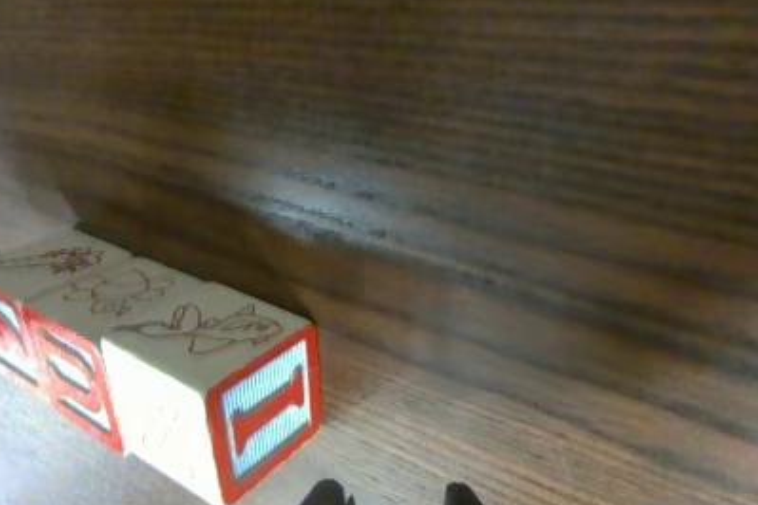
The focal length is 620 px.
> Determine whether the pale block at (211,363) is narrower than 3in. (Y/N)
Y
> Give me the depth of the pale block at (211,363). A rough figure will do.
Roughly 4in
